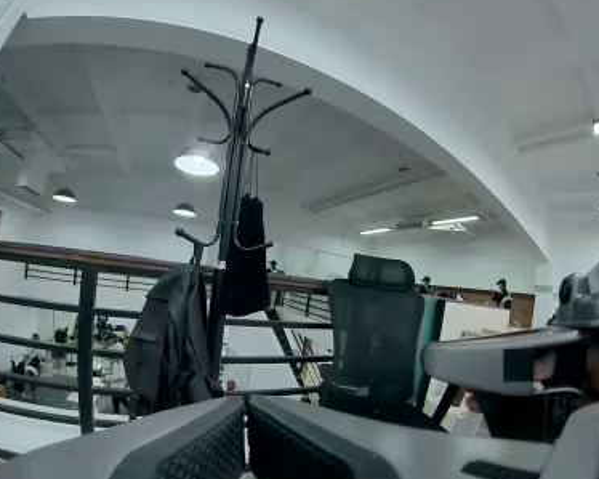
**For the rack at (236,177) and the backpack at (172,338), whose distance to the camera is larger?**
rack

